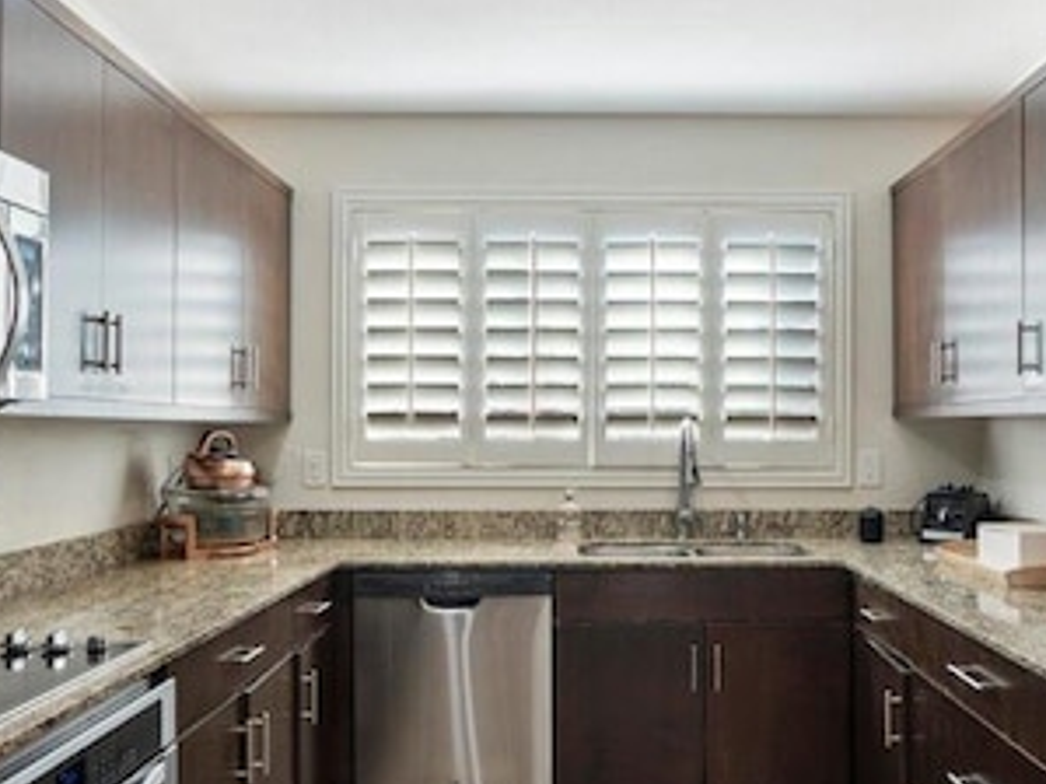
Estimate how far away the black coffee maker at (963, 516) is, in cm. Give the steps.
Edges: (917, 512), (998, 512)
True size ~ 27.0 cm
Size in pixels = 998 - 917 = 81 px
Focal length ~ 1110 px
Depth = focal length * true size / size in pixels = 1110 * 27.0 / 81 = 370.0 cm
